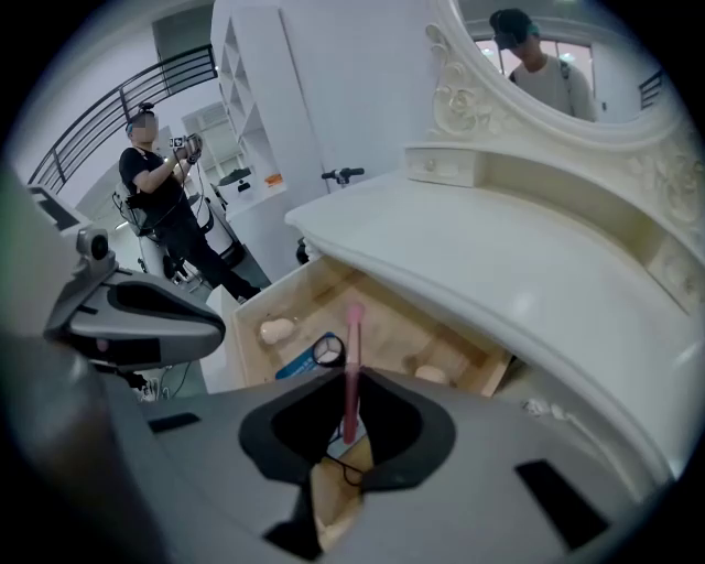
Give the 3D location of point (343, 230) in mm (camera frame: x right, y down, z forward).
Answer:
(-16, -74, 227)

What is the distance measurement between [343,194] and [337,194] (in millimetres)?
20

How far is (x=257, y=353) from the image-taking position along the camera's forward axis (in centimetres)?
22.9

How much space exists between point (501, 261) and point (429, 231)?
0.282 ft

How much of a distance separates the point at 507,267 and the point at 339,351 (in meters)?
0.221

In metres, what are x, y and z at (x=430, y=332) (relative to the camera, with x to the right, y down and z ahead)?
(0.115, 0.074, 0.236)

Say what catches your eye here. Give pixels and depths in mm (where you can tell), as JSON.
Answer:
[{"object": "person", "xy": [165, 203]}, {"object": "thin pink-handled applicator", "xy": [354, 351], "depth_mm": 128}]

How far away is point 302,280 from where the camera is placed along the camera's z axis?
30.1cm

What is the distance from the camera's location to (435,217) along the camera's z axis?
0.207m

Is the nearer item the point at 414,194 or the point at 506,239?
the point at 506,239

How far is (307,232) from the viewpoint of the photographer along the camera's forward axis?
0.866 ft

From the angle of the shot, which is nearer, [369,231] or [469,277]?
[469,277]

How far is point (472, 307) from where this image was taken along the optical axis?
10.7cm

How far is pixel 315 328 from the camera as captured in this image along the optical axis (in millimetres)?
285

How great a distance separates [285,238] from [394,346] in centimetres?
93.8

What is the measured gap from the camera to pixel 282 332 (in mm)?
269

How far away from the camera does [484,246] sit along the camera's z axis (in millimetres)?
146

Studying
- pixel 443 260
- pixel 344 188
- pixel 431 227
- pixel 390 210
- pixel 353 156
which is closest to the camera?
pixel 443 260
